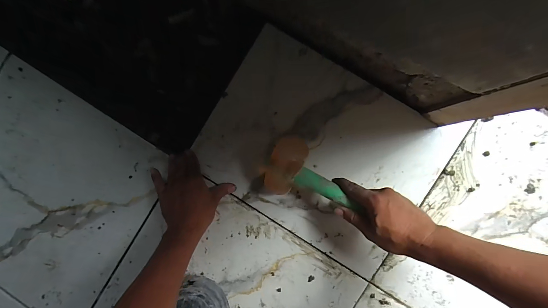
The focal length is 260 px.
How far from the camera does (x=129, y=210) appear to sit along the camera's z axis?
48.4 centimetres

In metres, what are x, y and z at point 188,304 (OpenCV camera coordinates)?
(-0.137, 0.240, 0.415)

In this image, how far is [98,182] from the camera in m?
0.498

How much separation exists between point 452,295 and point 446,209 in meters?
0.149

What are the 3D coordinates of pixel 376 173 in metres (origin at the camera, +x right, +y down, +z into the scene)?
(0.181, 0.034, 0.456)

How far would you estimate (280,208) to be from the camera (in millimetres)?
469

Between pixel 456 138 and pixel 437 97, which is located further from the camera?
pixel 456 138

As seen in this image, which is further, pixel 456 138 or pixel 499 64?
pixel 456 138

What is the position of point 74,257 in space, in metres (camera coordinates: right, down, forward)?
(-0.385, 0.200, 0.502)

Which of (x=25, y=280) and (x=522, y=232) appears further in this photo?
(x=25, y=280)

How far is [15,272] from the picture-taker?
0.511m

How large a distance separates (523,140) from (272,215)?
448 mm

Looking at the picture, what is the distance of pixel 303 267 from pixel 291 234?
0.063 m

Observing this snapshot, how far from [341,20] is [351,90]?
0.132 metres

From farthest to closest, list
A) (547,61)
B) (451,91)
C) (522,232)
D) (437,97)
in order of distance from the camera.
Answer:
(522,232)
(437,97)
(451,91)
(547,61)

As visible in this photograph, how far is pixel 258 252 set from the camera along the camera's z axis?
0.471 m

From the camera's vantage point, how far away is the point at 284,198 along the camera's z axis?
467 mm

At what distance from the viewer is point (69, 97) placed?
492 mm

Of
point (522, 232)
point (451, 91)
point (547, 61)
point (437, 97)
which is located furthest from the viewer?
point (522, 232)

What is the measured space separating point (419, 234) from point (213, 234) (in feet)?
1.087

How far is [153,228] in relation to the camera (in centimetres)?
49.9

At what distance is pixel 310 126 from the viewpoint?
1.517 feet

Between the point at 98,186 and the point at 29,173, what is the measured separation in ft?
0.442
